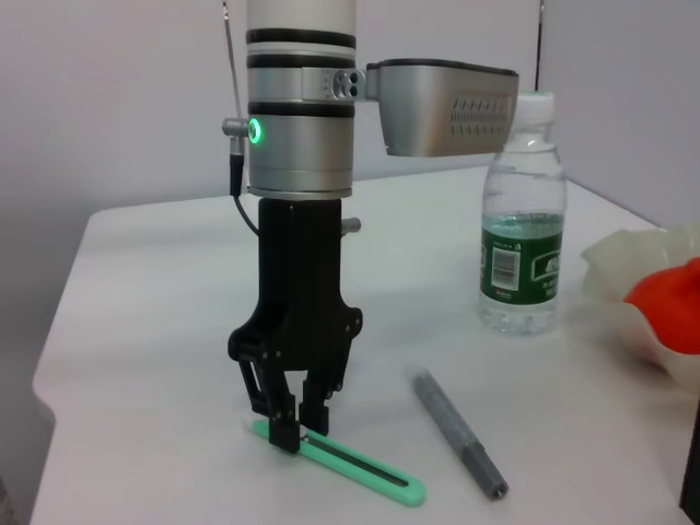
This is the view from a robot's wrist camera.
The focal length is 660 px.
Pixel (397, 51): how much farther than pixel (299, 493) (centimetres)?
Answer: 48.5
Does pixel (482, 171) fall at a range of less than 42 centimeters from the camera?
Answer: no
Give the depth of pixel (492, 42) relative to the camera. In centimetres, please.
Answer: 87.8
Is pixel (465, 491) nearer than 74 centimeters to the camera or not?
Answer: yes
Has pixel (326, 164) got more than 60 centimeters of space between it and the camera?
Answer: no
